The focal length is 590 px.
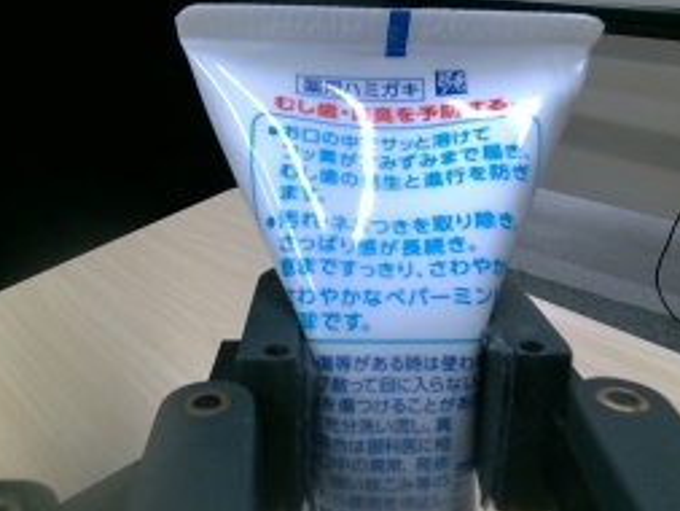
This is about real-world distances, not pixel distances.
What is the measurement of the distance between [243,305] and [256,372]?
38.0cm

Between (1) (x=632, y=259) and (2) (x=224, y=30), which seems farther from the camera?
(1) (x=632, y=259)

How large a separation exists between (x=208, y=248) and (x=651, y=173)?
1.16 meters

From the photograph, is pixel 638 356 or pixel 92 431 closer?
pixel 92 431

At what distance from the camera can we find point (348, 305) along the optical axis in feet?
0.27

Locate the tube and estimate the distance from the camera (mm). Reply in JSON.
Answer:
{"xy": [383, 194], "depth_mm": 81}

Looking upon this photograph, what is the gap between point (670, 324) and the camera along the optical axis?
4.703 ft

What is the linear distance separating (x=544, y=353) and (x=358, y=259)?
2.7cm

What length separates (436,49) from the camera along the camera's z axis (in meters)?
0.08

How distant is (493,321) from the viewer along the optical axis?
0.09 metres

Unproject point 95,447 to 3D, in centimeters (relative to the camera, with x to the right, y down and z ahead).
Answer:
(-14.2, 11.2, 33.2)

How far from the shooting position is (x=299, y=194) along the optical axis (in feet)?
0.27

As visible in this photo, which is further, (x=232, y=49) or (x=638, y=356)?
(x=638, y=356)

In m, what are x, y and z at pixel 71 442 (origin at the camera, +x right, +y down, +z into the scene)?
(-0.159, 0.110, 0.337)

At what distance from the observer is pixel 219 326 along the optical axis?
1.405 ft

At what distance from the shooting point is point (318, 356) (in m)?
0.08

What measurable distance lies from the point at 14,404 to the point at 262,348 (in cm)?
36.0

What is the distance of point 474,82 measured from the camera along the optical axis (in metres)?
0.08
